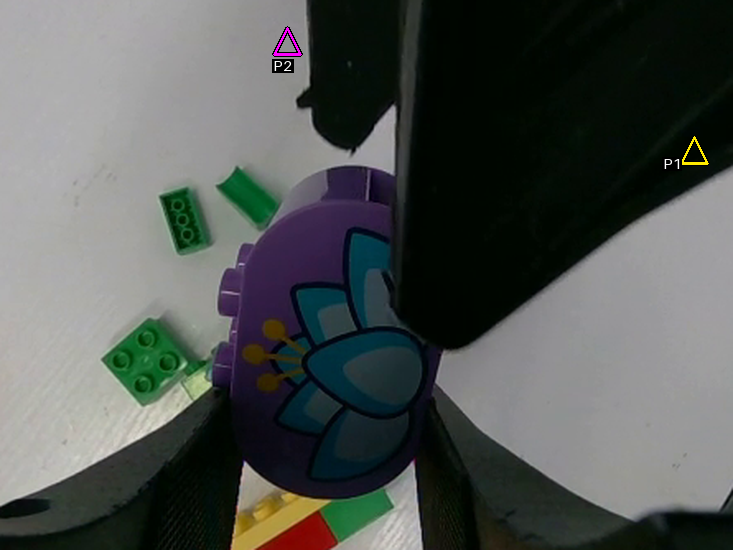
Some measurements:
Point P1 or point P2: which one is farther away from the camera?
point P2
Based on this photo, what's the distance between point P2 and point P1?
approx 31.5 centimetres
